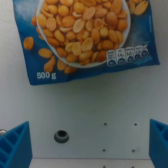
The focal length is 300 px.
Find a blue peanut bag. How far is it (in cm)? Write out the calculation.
Position in the image: (82, 26)
Edge pixels: (19, 35), (151, 15)
Size in pixels = √((151 - 19)² + (35 - 15)²) = 134 px
Physical size ≈ 13.1 cm
Distance = focal length · physical size / size in pixels = 300 · 13.1 / 134 = 29.3 cm
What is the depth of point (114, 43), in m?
0.296
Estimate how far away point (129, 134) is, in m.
0.367
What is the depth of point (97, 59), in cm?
30.2
